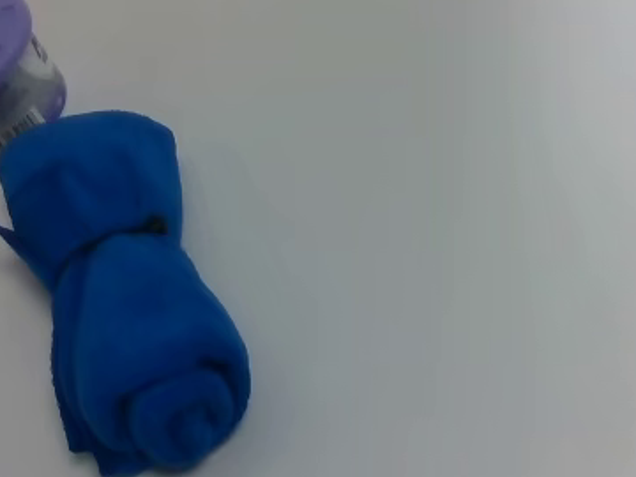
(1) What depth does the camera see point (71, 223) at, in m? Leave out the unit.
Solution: 0.431
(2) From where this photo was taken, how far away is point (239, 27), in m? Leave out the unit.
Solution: 0.569
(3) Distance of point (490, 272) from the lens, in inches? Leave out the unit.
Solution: 17.6
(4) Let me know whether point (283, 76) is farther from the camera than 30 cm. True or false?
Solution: true
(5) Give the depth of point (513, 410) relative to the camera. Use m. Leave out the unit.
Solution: 0.408
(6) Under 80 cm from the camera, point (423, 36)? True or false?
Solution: true
